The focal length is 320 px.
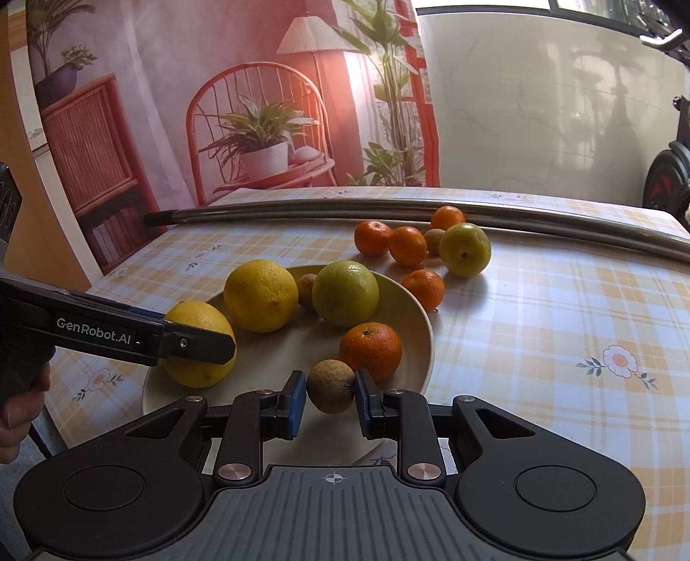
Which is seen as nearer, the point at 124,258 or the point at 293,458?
the point at 293,458

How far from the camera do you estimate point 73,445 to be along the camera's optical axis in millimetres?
183

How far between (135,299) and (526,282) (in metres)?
0.437

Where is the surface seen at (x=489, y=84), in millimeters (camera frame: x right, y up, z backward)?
(635, 872, -956)

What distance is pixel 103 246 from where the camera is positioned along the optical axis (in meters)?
0.641

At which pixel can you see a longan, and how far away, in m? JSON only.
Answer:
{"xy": [331, 386], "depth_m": 0.130}

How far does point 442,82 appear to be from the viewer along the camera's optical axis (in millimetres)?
1034

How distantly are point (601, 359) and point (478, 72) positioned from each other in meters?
1.303

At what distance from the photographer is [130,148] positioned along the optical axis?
0.586 m

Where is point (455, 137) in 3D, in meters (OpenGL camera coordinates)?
(0.524, 0.694, -1.156)

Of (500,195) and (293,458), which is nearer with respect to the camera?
(293,458)

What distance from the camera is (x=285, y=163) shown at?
830 millimetres

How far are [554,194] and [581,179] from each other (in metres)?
0.155

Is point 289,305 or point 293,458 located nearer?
point 293,458

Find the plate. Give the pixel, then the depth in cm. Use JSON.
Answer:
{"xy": [416, 319], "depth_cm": 20.0}

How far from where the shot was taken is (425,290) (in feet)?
0.727

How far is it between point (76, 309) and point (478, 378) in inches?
8.42

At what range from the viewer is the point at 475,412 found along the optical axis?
0.253 ft

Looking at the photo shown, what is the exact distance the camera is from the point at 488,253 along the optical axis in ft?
0.792
